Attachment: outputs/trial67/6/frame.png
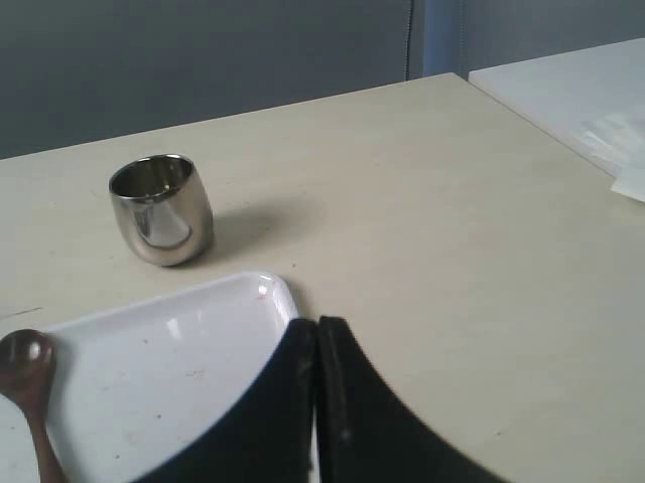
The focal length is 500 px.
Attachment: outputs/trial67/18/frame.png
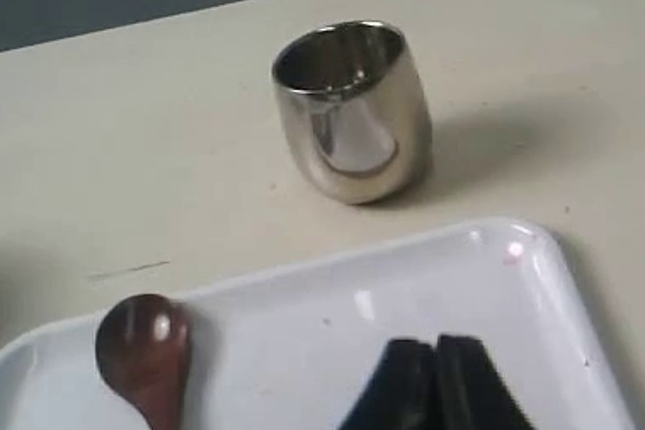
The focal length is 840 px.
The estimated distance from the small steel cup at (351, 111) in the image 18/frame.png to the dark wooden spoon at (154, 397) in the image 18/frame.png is 14.6 cm.
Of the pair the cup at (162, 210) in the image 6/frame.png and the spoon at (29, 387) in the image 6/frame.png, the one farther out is the cup.
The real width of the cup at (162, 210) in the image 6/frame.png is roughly 7.2 cm.
